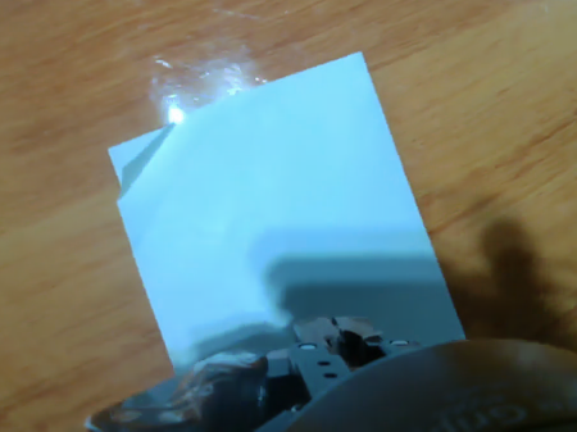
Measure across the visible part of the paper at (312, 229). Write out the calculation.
Actual size ≈ 15.1 cm
Opposite edges: (146, 289), (410, 194)
Size in the image = sqrt((410 - 146)^2 + (289 - 194)^2) = 281 px
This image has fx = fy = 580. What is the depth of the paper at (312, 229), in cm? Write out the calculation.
Depth = focal length * actual size / size in the image = 580 * 15.1 / 281 = 31.2 cm
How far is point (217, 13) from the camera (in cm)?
31.1
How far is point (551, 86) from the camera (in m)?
0.312
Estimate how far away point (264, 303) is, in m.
0.314
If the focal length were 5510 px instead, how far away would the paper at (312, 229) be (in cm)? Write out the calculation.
Depth = focal length * actual size / size in the image = 5510 * 15.1 / 281 = 296.1 cm
